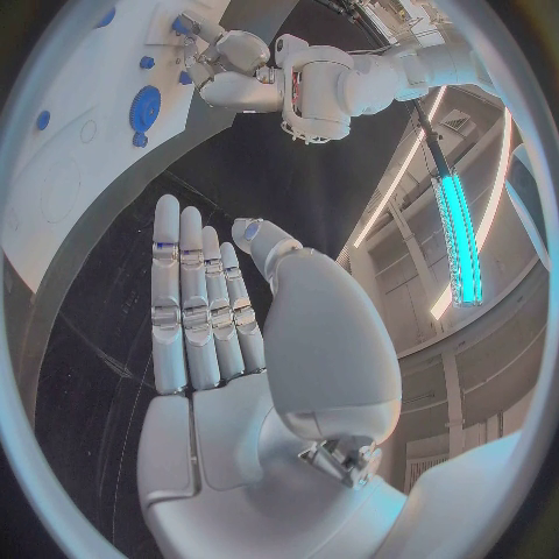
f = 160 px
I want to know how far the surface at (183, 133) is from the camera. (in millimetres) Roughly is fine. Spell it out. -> two hundred eighty-six millimetres
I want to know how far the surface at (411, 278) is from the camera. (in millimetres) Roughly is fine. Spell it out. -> two thousand seventy-three millimetres
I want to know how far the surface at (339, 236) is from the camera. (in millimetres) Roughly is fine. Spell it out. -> one thousand two hundred twenty-one millimetres
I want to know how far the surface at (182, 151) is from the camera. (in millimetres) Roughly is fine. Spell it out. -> three hundred thirty-five millimetres
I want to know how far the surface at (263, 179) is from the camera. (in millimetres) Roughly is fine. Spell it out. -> nine hundred thirty-one millimetres
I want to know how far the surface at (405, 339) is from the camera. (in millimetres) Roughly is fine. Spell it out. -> one thousand nine hundred sixty millimetres
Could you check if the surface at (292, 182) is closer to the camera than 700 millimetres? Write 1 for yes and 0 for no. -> 0
